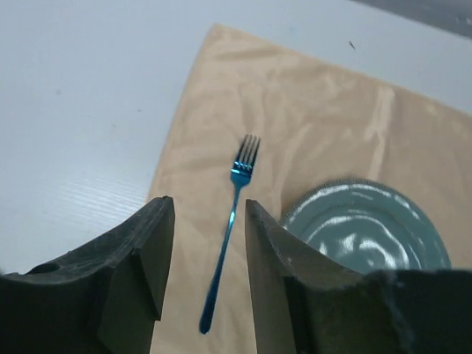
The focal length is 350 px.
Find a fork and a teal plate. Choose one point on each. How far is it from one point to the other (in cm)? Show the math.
Fork: pixel (241, 172), depth ~ 39.0 cm
Teal plate: pixel (365, 224), depth ~ 39.2 cm
Difference in the image plane ~ 15.3 cm
Depth difference = 39.2 - 39.0 = 0.2 cm
Straight-line distance = sqrt(difference in the image plane**2 + depth difference**2) = sqrt(15.3**2 + 0.2**2) = 15.3 cm
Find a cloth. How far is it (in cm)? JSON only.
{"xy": [329, 122], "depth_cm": 42.3}
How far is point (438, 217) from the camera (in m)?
0.417
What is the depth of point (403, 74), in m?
0.458
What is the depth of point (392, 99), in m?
0.445
